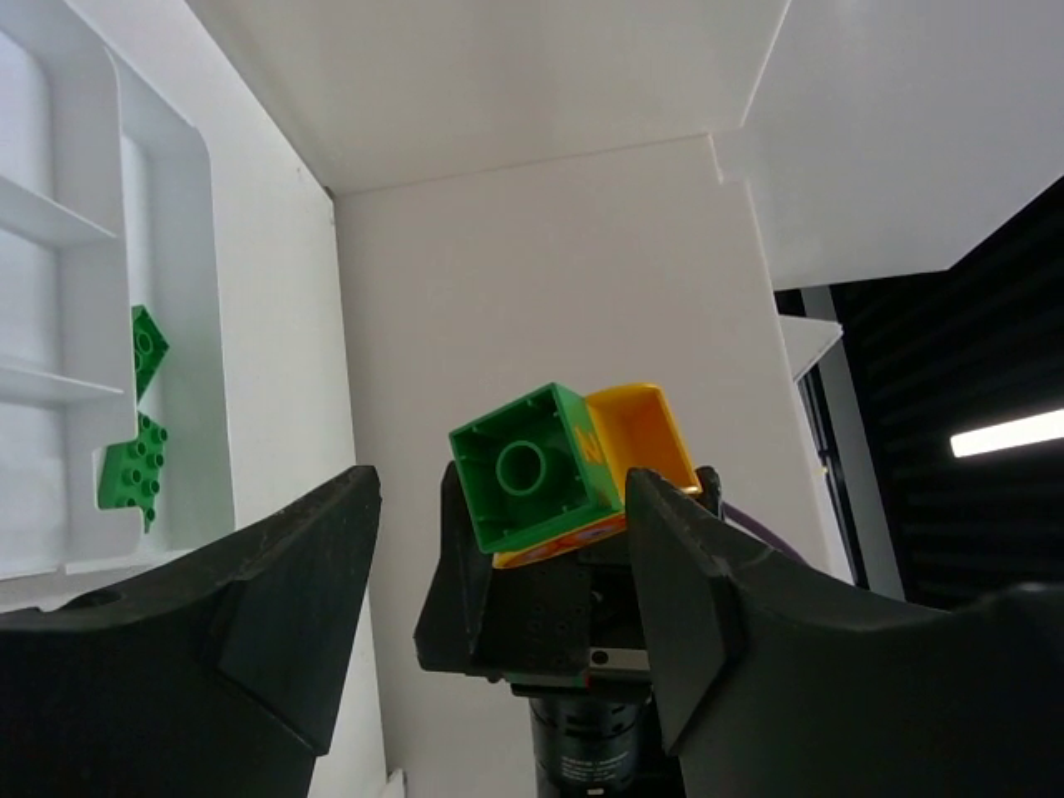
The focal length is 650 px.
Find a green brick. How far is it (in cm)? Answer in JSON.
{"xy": [534, 472], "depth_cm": 16.5}
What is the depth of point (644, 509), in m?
0.127
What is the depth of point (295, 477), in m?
0.585
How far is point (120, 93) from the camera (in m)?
0.363
